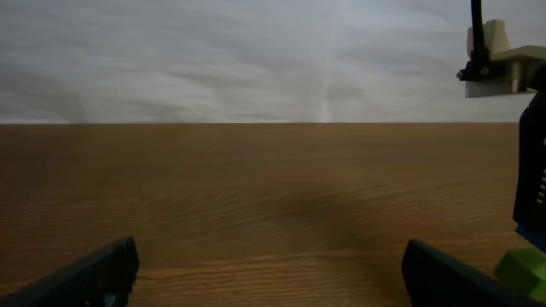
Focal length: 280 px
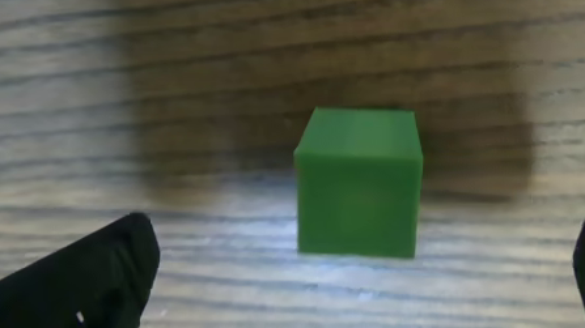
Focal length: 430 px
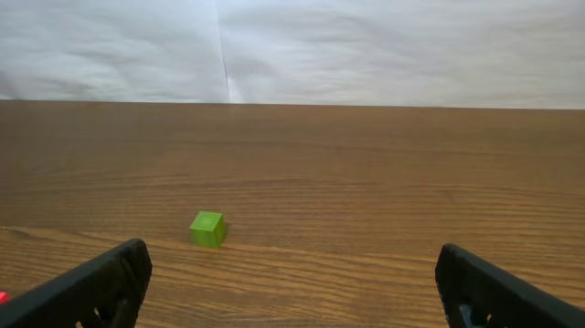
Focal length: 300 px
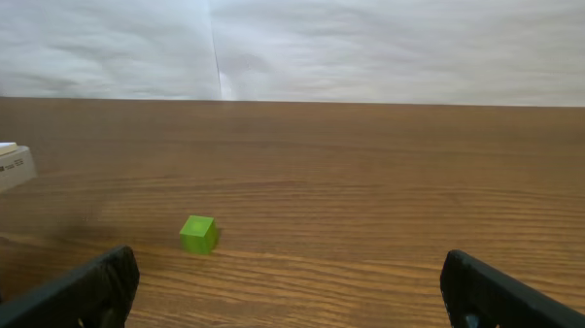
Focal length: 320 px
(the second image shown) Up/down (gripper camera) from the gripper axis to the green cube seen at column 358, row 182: up
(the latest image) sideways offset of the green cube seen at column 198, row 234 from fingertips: 9.1 centimetres left
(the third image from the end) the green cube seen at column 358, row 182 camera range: 8.9 centimetres
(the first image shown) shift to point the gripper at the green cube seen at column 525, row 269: 20.0 centimetres right / 10.5 centimetres down
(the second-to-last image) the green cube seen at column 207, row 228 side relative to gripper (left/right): left
